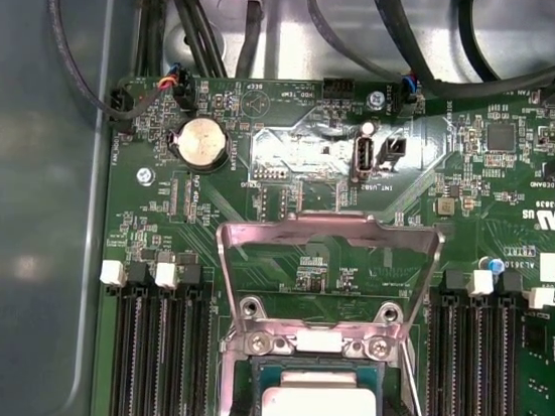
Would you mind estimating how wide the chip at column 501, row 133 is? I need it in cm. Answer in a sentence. The chip at column 501, row 133 has a width of 1.2 centimeters.
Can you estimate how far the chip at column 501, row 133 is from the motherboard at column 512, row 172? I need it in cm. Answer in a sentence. The motherboard at column 512, row 172 and the chip at column 501, row 133 sit about 1.7 centimeters from each other.
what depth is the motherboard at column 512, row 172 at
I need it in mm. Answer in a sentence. The distance between the lens and the motherboard at column 512, row 172 is 162 millimeters.
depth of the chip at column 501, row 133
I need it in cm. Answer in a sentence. Along the camera's viewing axis, the chip at column 501, row 133 is 16.3 centimeters out.
